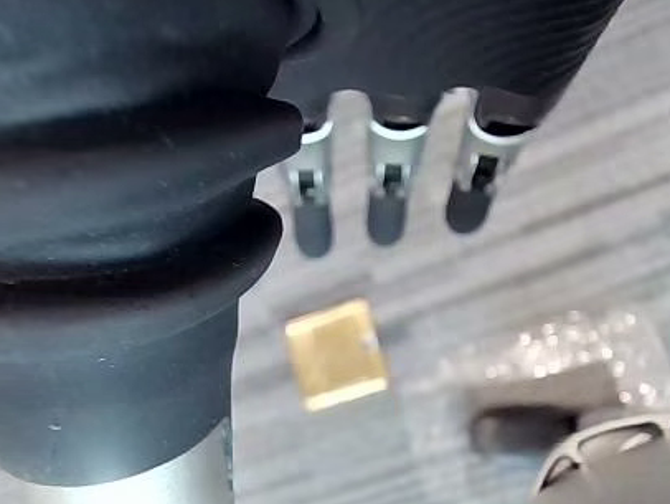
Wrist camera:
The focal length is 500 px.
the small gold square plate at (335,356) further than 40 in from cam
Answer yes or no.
No
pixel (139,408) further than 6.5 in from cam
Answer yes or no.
No
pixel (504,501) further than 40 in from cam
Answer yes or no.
No
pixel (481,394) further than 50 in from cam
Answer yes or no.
No
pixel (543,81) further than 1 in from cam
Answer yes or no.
Yes
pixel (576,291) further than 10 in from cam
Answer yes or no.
Yes
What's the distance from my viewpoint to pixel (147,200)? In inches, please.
1.8
